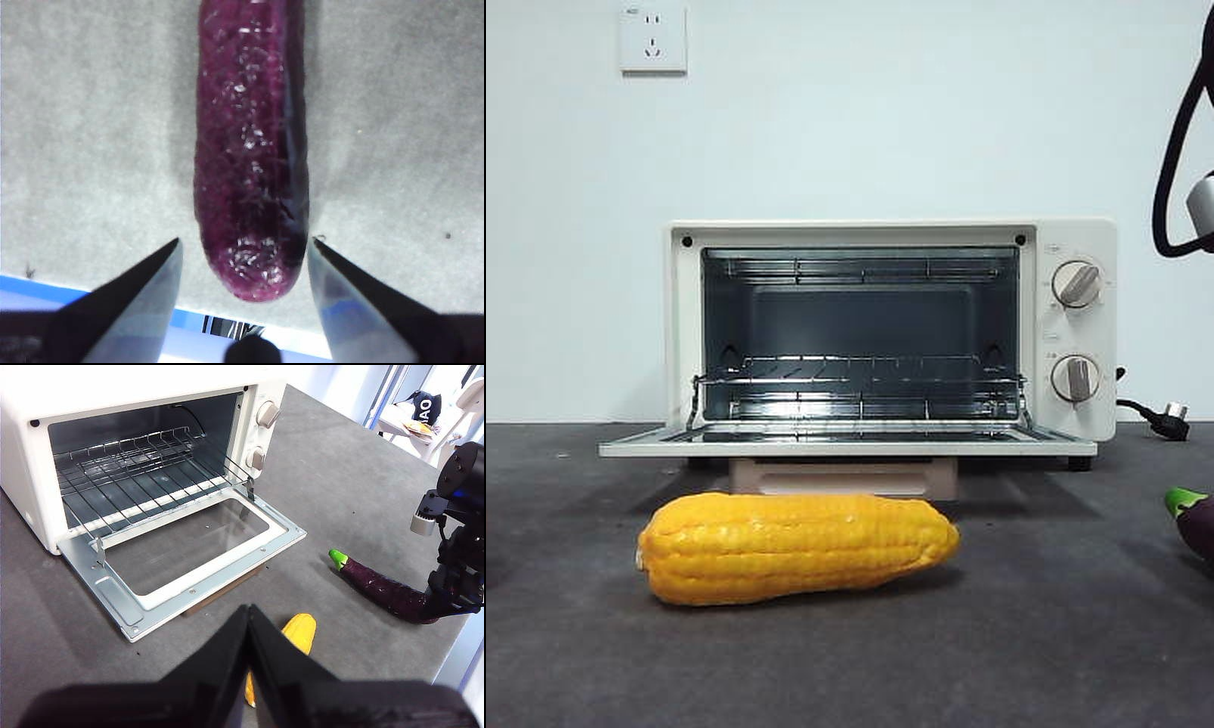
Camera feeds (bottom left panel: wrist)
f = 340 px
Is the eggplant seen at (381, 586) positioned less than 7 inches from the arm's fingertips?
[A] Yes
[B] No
[B]
